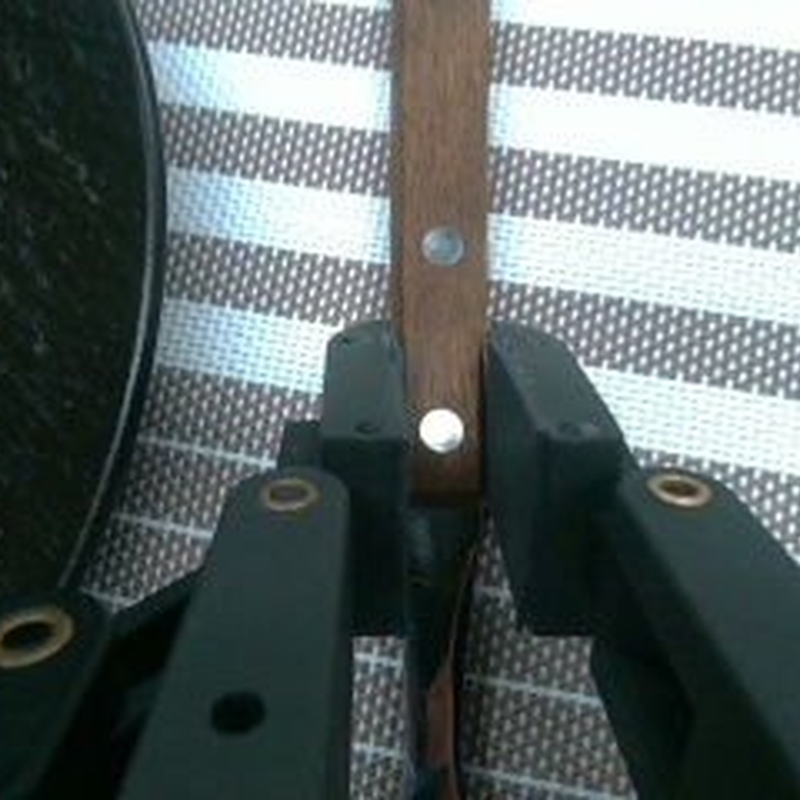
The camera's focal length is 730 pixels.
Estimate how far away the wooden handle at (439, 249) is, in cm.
9.3
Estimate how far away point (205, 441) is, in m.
0.115
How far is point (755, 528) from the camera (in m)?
0.067
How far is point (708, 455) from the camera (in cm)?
10.8
